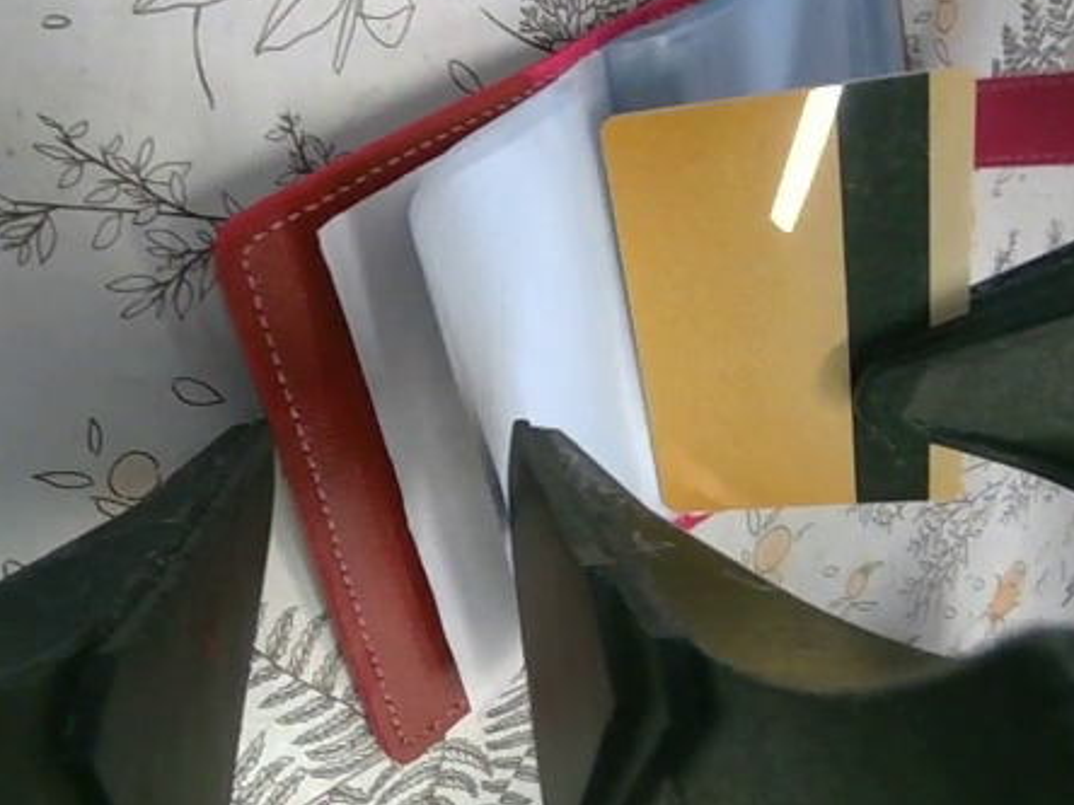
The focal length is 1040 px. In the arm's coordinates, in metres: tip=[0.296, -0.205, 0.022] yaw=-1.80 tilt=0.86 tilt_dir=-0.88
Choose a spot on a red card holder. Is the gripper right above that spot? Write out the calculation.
Red card holder: pixel (349, 489)
Going straight down, the gripper lands at: (364, 436)
Gap right in the image ≈ -0.002 m
Gap up in the image ≈ -0.008 m
Image right, in the arm's axes = (cos(yaw), sin(yaw)) = (cos(-1.80), sin(-1.80)) = (-0.227, -0.974)
Image up, in the arm's axes = (-sin(yaw), cos(yaw)) = (0.974, -0.227)
Move = gap right × image right + gap up × image up = -0.002 × (-0.227, -0.974) + (-0.008) × (0.974, -0.227) = (-0.007, 0.004) m
New position = tip + move = (0.296, -0.205) + (-0.007, 0.004) = (0.289, -0.201) m
Length of the move = √((-0.007)² + 0.004²) = 0.008 m
Lined up (within 0.02 m)? 0.008 < 0.02, so yes
